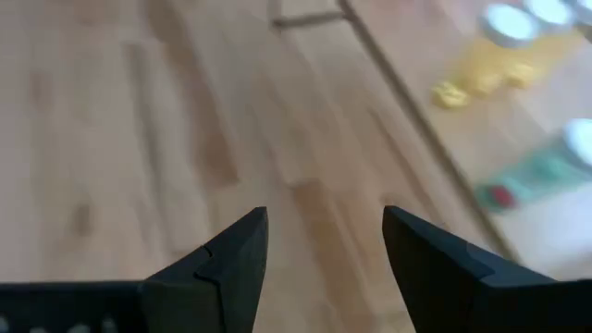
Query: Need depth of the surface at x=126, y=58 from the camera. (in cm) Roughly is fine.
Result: Roughly 36 cm
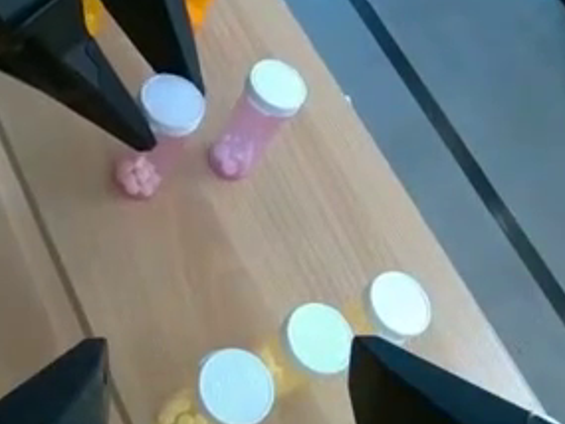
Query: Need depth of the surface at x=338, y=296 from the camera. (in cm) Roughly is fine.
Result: Roughly 32 cm
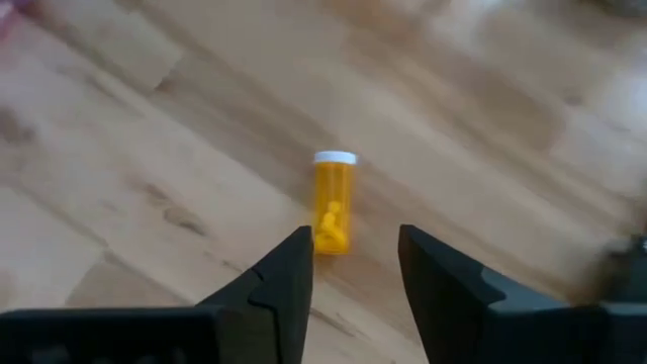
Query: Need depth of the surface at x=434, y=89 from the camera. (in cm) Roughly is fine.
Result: Roughly 24 cm
